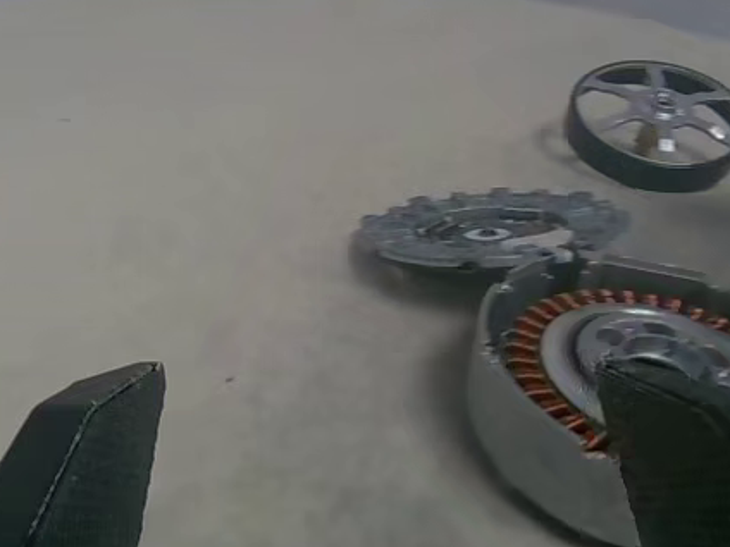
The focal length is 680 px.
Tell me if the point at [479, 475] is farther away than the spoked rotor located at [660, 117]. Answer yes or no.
no
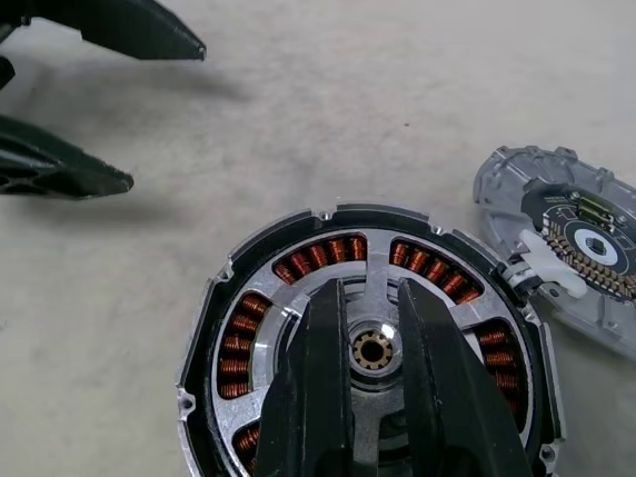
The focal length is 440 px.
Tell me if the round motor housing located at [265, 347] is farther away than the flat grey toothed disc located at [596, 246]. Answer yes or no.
no
